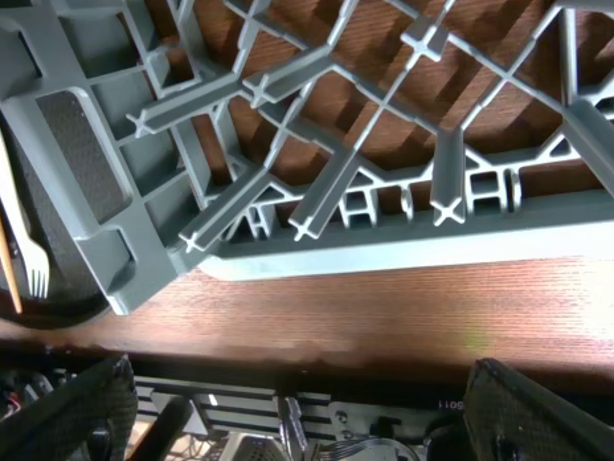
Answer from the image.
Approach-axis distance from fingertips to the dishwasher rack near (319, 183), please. 108 millimeters.
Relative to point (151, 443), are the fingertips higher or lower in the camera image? Higher.
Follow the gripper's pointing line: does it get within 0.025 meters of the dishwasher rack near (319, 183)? Yep
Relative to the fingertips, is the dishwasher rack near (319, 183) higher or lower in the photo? Higher.
